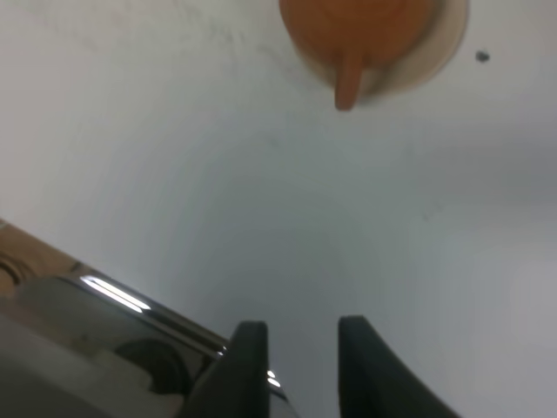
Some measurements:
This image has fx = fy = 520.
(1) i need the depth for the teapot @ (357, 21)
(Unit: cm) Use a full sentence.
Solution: The teapot @ (357, 21) has a depth from the camera of 28.2 centimetres.
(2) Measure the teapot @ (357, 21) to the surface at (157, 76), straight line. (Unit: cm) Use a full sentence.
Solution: Between the teapot @ (357, 21) and the surface at (157, 76), the distance is 15.3 centimetres.
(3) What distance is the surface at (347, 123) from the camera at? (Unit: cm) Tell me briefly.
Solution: The scene depth at the surface at (347, 123) is 34.7 centimetres.
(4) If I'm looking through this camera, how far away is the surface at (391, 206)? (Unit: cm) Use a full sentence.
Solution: The camera's distance to the surface at (391, 206) comes out to 34.1 centimetres.
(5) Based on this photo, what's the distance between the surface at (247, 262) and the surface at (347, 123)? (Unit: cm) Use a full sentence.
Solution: The estimated distance from the surface at (347, 123) to the surface at (247, 262) is 11.4 centimetres.
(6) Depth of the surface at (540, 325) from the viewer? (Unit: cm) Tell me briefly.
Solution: The surface at (540, 325) sits 32.4 centimetres from the camera.
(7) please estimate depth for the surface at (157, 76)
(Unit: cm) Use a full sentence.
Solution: The camera sees the surface at (157, 76) at a depth of 36.8 centimetres.
